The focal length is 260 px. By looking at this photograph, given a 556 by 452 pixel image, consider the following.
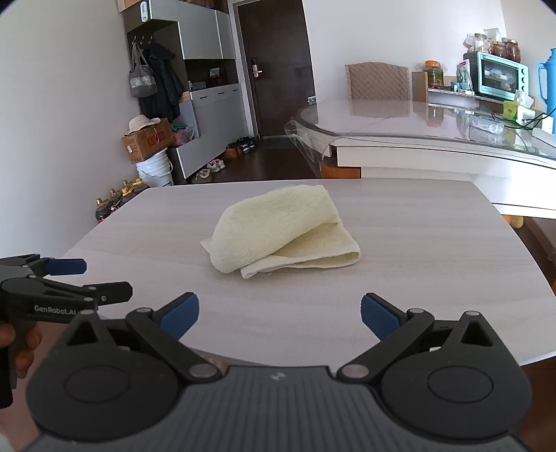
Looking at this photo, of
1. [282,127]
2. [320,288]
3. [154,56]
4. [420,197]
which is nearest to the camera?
[320,288]

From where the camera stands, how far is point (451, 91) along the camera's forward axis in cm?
122.2

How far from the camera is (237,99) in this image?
3141 millimetres

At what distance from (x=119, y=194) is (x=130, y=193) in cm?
11.8

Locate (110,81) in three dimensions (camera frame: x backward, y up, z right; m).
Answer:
(-1.611, 1.321, -1.464)

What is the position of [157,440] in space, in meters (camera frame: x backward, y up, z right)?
(-0.033, -0.039, -0.023)

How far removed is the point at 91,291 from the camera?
165 millimetres

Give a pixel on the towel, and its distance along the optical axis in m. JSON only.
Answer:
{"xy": [278, 226], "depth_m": 0.289}

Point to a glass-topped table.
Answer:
[434,129]

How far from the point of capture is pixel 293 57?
9.519 ft

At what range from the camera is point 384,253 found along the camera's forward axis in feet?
0.973

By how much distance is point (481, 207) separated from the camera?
0.346m

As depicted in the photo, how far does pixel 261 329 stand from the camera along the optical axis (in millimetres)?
232

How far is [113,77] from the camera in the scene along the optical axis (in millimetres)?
1626

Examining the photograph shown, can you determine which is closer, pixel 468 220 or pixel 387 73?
pixel 468 220

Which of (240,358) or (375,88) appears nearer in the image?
(240,358)

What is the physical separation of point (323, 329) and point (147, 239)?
331 mm

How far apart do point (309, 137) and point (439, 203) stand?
0.306 m

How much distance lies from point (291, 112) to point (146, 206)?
328.3 cm
